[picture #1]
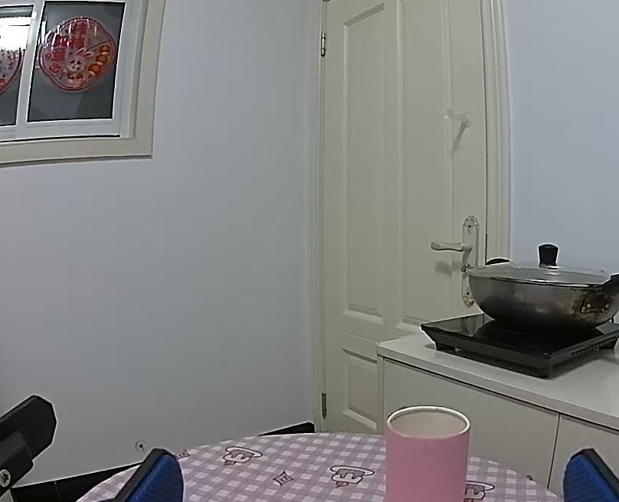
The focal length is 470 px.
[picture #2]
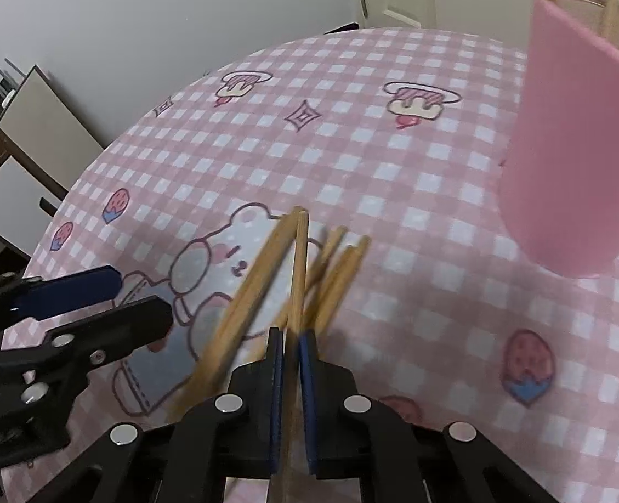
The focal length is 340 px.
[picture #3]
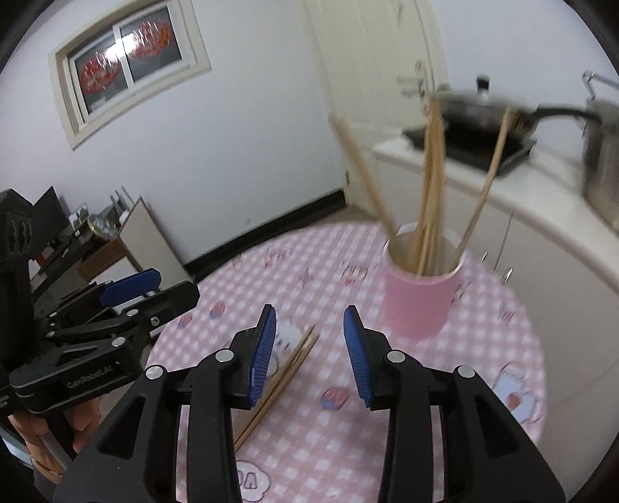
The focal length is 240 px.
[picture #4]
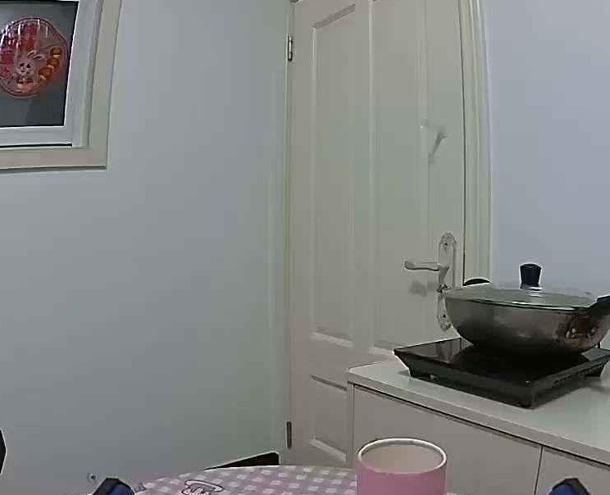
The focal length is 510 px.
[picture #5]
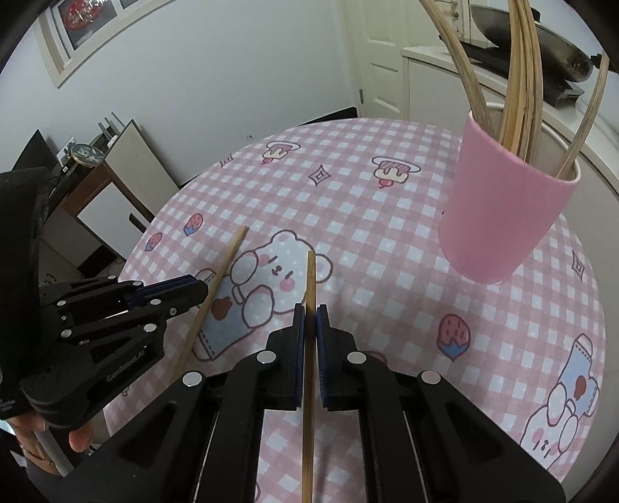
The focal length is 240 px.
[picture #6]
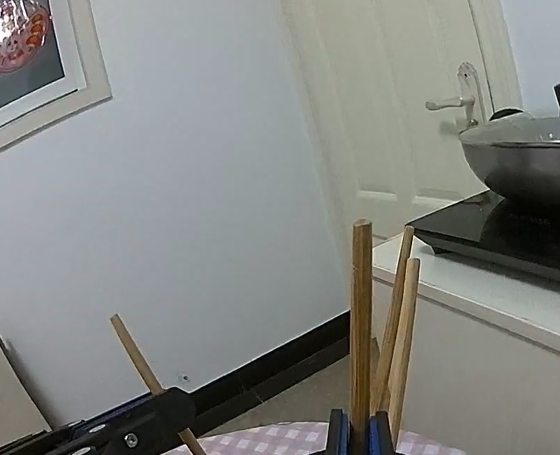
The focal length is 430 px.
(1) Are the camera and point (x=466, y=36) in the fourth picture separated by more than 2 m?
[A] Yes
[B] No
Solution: B
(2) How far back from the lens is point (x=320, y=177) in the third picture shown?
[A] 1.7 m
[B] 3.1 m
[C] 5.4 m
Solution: A
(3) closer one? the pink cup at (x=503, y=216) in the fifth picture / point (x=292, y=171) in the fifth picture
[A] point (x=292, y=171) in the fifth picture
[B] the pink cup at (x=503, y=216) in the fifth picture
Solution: B
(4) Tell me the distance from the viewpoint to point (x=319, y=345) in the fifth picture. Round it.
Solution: 0.1 m.
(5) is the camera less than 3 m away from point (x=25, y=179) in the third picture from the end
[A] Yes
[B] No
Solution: A
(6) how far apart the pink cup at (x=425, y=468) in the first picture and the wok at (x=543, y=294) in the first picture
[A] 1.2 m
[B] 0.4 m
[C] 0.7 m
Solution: B
